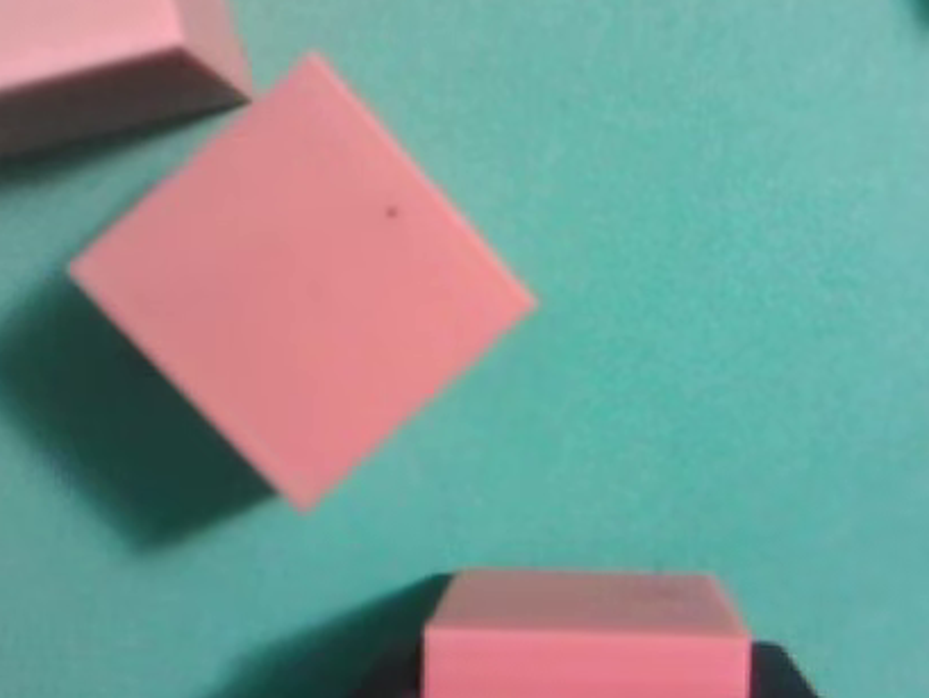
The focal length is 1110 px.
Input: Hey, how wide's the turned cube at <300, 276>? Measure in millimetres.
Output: 30 mm
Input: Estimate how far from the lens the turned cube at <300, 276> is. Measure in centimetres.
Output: 10.1 cm
